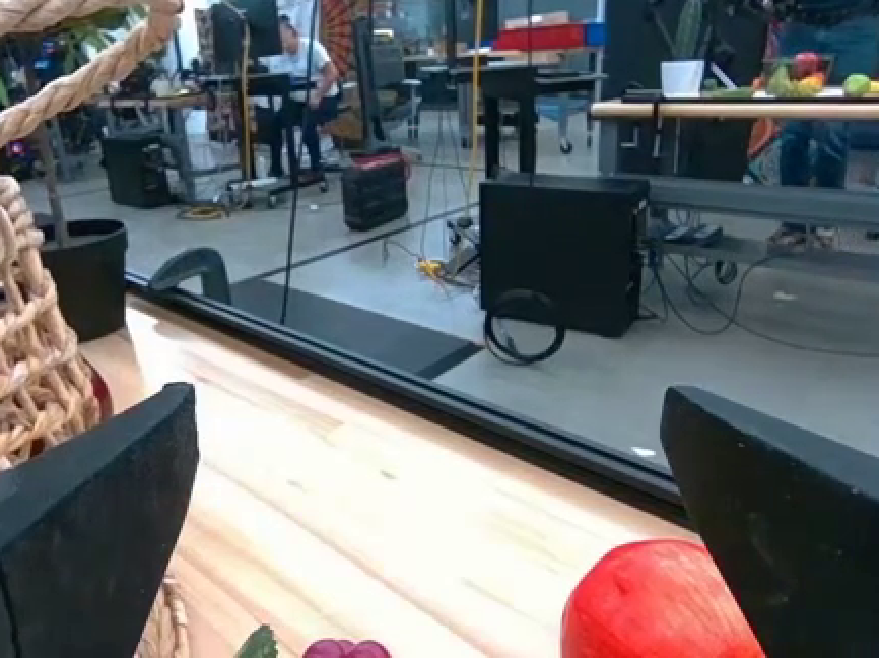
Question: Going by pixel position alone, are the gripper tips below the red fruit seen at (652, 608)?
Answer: No.

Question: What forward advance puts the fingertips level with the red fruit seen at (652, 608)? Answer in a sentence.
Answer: The gripper's remaining advance to be level with the red fruit seen at (652, 608) is 2.9 inches.

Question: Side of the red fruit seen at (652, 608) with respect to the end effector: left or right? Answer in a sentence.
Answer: With the gripper as reference, the red fruit seen at (652, 608) sits to the right.

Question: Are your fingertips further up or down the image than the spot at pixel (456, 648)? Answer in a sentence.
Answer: In the image, the fingertips appear further up.

